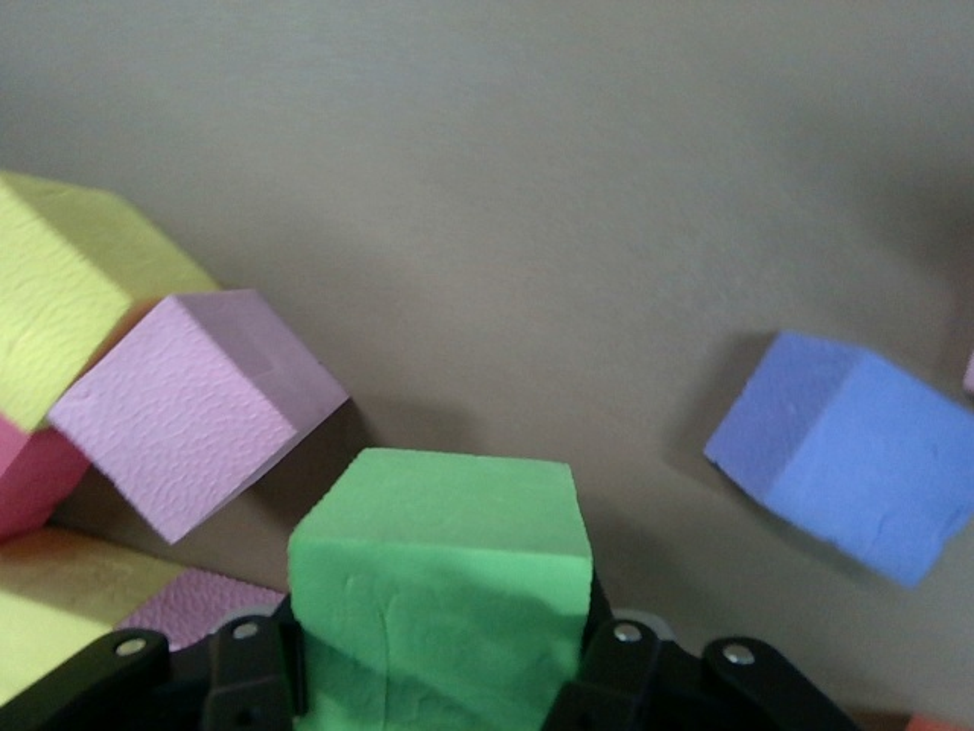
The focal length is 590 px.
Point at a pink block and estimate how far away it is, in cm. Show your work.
Location: (210, 389)
Edge pixels: (111, 479), (284, 323)
Span in the image = √((284 − 111)² + (479 − 323)²) = 233 px
Real span ≈ 8.2 cm
Distance = focal length × real span / span in the image = 590 × 8.2 / 233 = 20.8 cm
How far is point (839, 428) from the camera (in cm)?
18.3
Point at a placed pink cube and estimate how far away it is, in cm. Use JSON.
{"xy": [41, 465], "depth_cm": 21.1}
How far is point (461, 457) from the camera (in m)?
0.162
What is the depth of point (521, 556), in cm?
11.2
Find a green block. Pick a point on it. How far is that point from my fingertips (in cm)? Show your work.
Where the fingertips would meet: pixel (454, 595), depth ≈ 16.4 cm
Green block: pixel (442, 567), depth ≈ 11.3 cm
Forward = object depth − fingertip depth = 11.3 − 16.4 = -5.1 cm
Right of the fingertips ≈ 0.1 cm
Down from the fingertips ≈ -2.5 cm
Straight-line distance = √(forward² + right² + down²) = √((-5.1)² + 0.1² + (-2.5)²) = 5.7 cm
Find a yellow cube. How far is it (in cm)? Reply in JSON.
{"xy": [85, 265], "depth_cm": 18.0}
